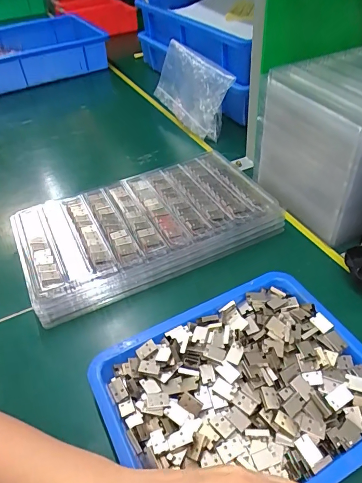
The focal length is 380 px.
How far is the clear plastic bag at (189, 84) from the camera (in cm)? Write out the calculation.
Edge pixels: (171, 39), (215, 142)
Physical span ≈ 19.4 cm
Apparent span = sqrt((215 - 171)^2 + (142 - 39)^2) = 112 px
Depth = focal length * physical span / apparent span = 380 * 19.4 / 112 = 65.8 cm
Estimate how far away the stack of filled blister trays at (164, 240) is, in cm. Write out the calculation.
Edge pixels: (29, 298), (277, 201)
Physical span ≈ 32.9 cm
Apparent span = sqrt((277 - 29)^2 + (298 - 201)^2) = 266 px
Depth = focal length * physical span / apparent span = 380 * 32.9 / 266 = 47.0 cm
